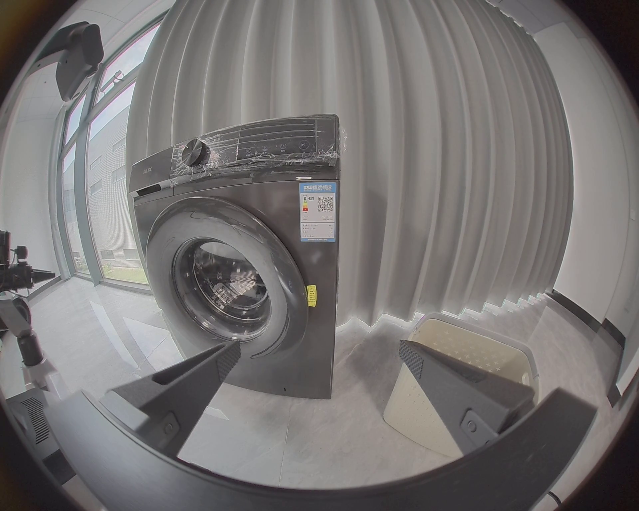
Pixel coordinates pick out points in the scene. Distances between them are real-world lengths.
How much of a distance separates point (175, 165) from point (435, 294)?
47.37 inches

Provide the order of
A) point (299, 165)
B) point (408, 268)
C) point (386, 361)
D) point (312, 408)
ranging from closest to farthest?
point (299, 165) < point (312, 408) < point (386, 361) < point (408, 268)

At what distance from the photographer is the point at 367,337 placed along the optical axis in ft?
2.760

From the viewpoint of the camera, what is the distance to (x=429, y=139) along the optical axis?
0.599 metres

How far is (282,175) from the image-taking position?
0.955 ft

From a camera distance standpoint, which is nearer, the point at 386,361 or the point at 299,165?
the point at 299,165

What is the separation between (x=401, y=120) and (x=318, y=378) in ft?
3.462

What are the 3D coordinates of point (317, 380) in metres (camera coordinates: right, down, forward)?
(-0.007, 0.396, 0.474)

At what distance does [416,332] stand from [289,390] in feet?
1.540

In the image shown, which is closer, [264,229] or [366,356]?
[264,229]

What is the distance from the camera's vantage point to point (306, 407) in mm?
499

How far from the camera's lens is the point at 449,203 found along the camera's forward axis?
70.7 centimetres

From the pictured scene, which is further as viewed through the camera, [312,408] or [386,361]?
[386,361]

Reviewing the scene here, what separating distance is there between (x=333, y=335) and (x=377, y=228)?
531 millimetres

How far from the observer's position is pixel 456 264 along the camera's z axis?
30.21 inches

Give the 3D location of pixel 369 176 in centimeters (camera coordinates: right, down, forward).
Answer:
(22.3, -35.1, 71.2)

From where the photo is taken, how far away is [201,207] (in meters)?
0.325

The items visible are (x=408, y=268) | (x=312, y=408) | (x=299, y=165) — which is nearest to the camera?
(x=299, y=165)

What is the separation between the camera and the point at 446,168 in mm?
649

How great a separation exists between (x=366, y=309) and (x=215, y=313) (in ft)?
2.420

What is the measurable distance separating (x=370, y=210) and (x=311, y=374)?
0.691m

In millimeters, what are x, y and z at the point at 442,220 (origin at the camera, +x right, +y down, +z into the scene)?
(610, -174, 738)

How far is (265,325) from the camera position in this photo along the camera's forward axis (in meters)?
0.433
